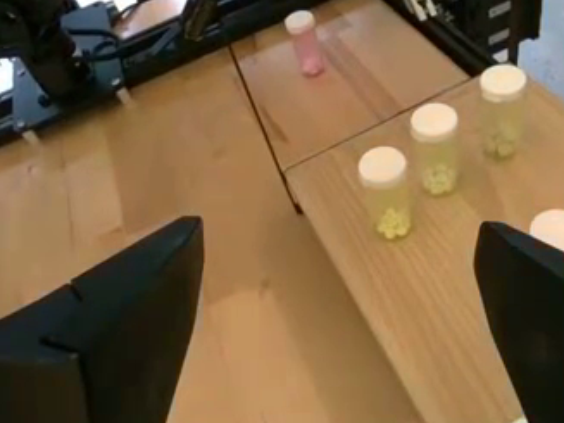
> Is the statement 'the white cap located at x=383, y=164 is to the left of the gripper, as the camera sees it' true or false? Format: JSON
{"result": "false"}
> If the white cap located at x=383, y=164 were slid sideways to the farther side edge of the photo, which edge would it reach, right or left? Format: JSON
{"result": "left"}
